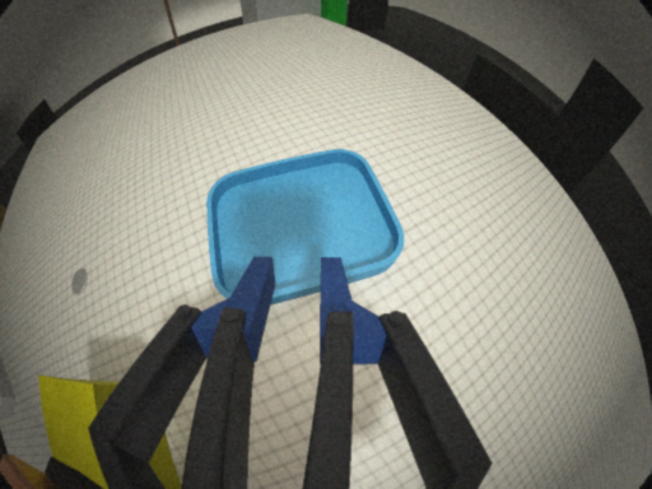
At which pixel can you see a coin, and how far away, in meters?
(79, 282), 0.121 meters

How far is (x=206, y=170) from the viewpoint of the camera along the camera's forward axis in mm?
168

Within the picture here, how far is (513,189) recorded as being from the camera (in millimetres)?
171

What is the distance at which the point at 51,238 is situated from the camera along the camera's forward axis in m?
0.138

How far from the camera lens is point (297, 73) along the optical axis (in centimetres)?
23.8

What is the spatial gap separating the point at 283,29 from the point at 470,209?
0.457 m

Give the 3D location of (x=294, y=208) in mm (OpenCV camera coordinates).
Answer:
(-19, -22, 150)

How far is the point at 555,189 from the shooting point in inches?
7.01

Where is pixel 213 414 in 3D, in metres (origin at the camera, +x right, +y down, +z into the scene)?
(-0.021, 0.032, 0.036)

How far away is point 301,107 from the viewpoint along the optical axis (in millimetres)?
203

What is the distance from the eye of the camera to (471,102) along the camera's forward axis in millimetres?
232

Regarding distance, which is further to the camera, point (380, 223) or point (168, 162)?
point (168, 162)

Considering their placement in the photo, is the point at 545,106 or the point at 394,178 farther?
the point at 545,106

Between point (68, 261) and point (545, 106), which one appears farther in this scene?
point (545, 106)

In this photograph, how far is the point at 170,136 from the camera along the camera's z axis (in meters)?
0.189

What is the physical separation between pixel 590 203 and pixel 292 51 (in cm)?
218.4

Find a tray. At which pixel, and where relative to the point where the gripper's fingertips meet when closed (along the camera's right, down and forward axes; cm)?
(302, 222), offset (-0.3, -2.4, 5.1)

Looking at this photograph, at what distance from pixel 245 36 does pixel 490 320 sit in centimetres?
53.9

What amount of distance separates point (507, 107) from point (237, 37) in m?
1.776
